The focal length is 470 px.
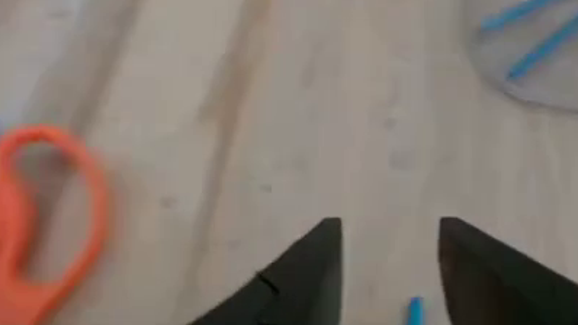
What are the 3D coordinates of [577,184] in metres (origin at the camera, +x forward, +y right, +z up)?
(0.161, 0.107, -0.008)

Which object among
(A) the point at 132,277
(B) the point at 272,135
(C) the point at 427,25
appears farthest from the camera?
(C) the point at 427,25

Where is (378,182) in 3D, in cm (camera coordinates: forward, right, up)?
(16.2, 3.2, -0.7)

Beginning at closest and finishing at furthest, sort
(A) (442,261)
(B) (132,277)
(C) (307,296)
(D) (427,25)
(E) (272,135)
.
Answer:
1. (C) (307,296)
2. (A) (442,261)
3. (B) (132,277)
4. (E) (272,135)
5. (D) (427,25)

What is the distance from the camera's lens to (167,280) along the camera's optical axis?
147mm

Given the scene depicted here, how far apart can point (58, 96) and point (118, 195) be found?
0.046 m

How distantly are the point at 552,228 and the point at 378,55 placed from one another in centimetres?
9.2

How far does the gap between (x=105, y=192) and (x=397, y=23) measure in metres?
0.129

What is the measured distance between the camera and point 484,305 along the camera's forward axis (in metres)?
0.076

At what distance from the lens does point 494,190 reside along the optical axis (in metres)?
0.161

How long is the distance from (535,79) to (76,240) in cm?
17.8

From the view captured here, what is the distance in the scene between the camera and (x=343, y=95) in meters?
0.177

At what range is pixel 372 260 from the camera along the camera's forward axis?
15.0cm

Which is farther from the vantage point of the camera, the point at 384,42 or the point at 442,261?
the point at 384,42

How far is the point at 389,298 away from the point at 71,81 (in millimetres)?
135

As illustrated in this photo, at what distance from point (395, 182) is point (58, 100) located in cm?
12.2

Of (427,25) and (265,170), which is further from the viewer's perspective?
(427,25)

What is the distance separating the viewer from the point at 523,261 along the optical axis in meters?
0.076

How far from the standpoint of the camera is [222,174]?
0.162 meters

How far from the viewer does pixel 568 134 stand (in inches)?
6.72

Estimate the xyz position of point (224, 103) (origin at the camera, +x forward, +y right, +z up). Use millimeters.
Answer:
(174, -23, 22)

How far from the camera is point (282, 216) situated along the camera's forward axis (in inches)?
6.15

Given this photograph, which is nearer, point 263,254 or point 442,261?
point 442,261
